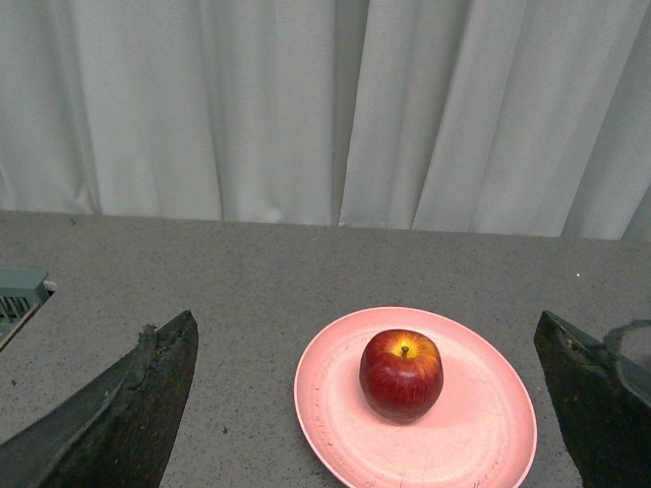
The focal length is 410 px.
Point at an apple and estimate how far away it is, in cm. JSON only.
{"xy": [400, 374], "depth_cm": 34.8}
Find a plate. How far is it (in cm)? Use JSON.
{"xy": [478, 427], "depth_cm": 38.3}
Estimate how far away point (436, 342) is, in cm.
46.4
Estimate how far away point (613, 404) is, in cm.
7.5
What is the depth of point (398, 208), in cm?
68.8
